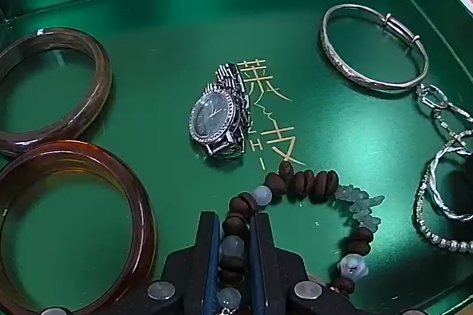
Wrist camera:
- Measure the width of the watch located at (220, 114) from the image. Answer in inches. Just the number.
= 1
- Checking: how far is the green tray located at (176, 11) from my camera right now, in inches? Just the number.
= 8
